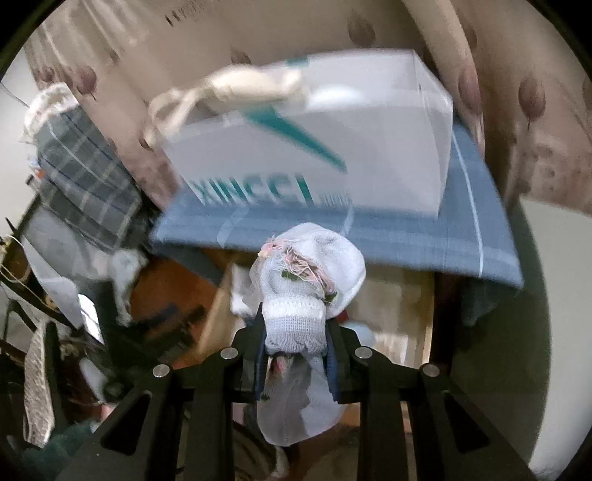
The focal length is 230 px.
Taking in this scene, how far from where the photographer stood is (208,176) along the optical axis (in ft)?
0.788

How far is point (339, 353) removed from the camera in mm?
80

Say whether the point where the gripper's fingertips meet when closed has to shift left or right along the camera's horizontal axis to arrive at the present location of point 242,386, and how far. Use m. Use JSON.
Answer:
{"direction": "left", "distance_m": 0.019}

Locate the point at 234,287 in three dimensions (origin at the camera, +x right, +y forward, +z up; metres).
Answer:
(-0.110, 0.399, -0.066)

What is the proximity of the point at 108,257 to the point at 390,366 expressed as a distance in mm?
1179

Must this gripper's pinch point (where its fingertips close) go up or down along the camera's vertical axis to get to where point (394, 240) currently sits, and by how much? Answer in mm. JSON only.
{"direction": "up", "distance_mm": 45}

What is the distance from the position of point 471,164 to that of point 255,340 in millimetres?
289

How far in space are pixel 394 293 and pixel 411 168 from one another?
275mm

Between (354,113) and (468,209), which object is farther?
(468,209)

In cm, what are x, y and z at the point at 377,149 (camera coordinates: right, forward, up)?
(5.9, 14.6, 7.3)

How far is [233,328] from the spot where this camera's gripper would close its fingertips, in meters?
0.345

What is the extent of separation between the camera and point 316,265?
10.3 centimetres

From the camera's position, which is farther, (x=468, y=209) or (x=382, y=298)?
(x=382, y=298)

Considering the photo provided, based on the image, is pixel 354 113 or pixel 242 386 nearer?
pixel 242 386

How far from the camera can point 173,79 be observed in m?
0.409

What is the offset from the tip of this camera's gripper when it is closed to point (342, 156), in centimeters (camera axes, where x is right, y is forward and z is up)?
(3.5, 3.2, 10.9)

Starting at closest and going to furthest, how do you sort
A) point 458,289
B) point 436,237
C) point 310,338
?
point 310,338 < point 436,237 < point 458,289

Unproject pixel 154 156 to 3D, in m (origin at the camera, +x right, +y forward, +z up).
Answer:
(-0.474, 0.611, 0.316)

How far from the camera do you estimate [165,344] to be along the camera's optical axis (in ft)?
0.612

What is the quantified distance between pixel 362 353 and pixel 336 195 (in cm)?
15.4

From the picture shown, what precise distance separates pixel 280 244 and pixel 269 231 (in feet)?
0.371

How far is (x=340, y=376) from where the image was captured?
0.070 m

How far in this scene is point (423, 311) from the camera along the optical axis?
12.09 inches

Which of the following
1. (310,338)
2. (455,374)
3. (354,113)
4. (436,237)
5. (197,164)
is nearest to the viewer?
(310,338)

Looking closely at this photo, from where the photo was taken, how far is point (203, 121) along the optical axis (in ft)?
0.850

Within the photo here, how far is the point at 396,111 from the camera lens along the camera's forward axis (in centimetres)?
11.6

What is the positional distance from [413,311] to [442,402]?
1.106ft
